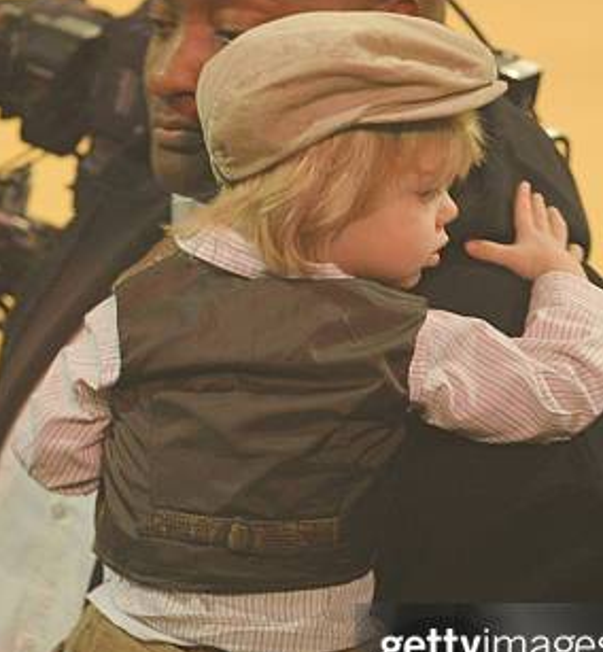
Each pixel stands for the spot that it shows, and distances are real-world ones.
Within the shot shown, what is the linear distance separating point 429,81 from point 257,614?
494 mm

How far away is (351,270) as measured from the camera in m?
4.45

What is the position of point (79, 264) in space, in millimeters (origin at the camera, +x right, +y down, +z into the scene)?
(-217, -60, 4948)

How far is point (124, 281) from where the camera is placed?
4.60m

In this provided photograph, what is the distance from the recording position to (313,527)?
14.7 ft

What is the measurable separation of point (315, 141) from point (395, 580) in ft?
1.63

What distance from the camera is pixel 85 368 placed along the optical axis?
455cm

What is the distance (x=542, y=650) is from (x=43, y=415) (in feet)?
1.92

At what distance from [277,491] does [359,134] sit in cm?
33

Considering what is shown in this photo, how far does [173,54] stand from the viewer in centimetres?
469

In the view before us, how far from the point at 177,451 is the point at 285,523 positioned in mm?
116

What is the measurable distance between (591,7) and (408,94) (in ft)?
2.77

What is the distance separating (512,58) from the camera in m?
4.80

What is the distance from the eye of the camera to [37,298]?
501cm

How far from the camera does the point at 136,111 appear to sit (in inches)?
194

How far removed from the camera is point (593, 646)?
4.83 meters

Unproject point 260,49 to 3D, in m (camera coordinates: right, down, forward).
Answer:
(-0.04, -0.24, 4.41)

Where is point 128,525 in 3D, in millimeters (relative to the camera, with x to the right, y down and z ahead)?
(-156, 180, 4563)
